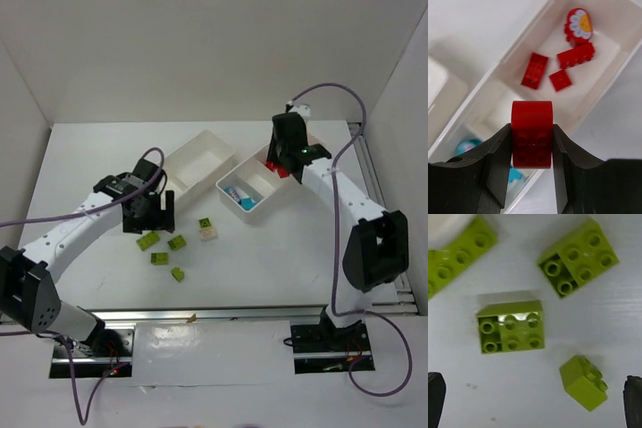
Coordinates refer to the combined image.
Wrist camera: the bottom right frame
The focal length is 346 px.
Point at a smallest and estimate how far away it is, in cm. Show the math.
Location: (583, 382)
Edge pixels: (564, 363), (603, 402)
Apparent size = sqrt((603 - 564)^2 + (402 - 363)^2) = 55 px
Physical size ≈ 4.4 cm
Distance = focal length * physical size / apparent size = 346 * 4.4 / 55 = 27.7 cm
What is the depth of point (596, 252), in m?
0.22
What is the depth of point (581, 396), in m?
0.27
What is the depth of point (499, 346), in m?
0.25
